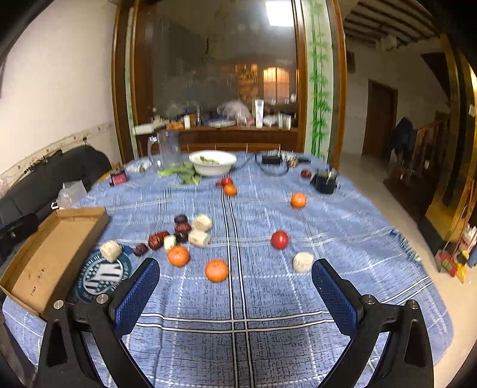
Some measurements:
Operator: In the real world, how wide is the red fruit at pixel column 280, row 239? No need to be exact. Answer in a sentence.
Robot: A gripper closing on the red fruit at pixel column 280, row 239 needs an opening of about 3 centimeters.
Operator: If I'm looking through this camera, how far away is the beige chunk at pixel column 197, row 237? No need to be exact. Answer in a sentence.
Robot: Measured from the camera, the beige chunk at pixel column 197, row 237 is 30 centimeters away.
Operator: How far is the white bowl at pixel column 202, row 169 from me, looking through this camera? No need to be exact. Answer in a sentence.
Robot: The distance between the lens and the white bowl at pixel column 202, row 169 is 54 centimeters.
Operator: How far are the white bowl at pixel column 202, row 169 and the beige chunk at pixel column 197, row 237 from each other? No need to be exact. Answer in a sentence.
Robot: The real-world distance between the white bowl at pixel column 202, row 169 and the beige chunk at pixel column 197, row 237 is approximately 29 centimeters.
